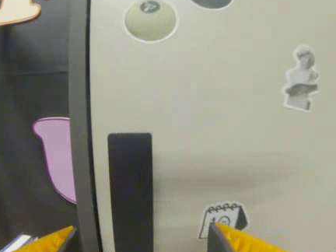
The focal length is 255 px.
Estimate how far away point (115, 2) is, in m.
0.19
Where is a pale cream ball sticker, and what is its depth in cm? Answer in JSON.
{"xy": [151, 20], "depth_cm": 18.7}
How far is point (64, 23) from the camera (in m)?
0.63
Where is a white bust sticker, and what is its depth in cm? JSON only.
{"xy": [301, 79], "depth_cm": 18.1}
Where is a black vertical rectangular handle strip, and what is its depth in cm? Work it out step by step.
Location: (130, 205)
Endpoints: (111, 208), (153, 206)
Size in the image = √((153 − 111)² + (208 − 206)²) = 42 px
True size ≈ 3.3 cm
Distance = focal length × true size ÷ size in the image = 255 × 3.3 ÷ 42 = 20.0 cm
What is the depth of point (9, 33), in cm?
63.2
